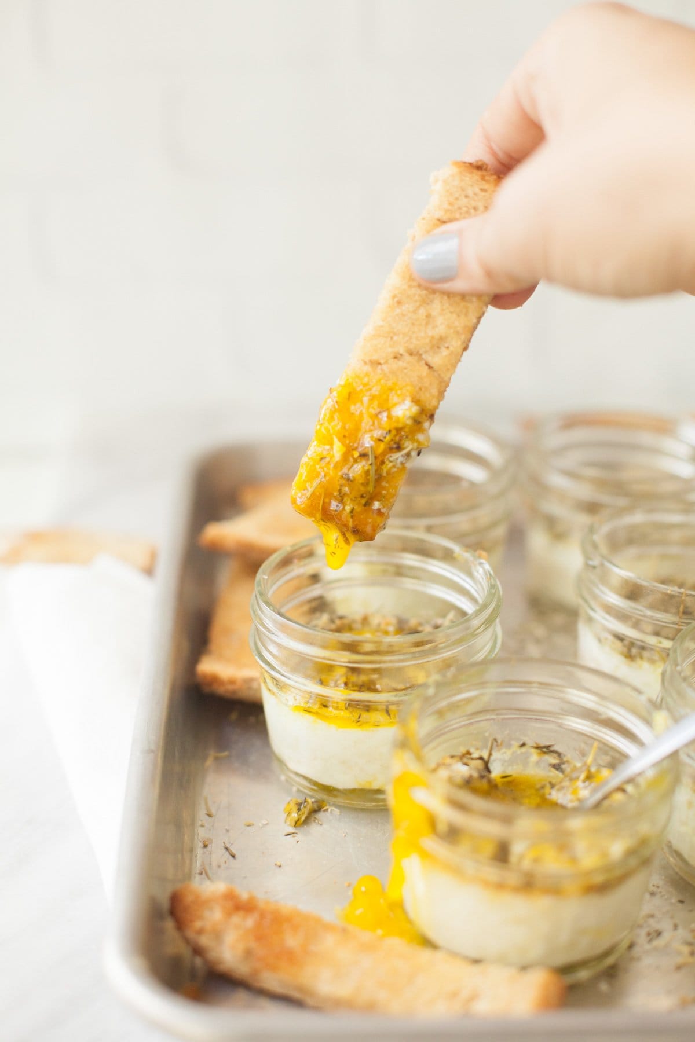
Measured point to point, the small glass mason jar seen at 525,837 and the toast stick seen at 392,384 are 12.7 cm apart.
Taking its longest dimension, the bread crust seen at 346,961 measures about 9.4 cm.
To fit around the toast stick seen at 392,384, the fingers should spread 2.6 cm.
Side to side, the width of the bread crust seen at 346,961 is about 2.0 cm.
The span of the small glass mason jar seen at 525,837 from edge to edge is 7.3 cm.
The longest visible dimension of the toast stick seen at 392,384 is 11.2 cm.
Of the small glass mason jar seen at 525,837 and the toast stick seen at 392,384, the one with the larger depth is the toast stick.
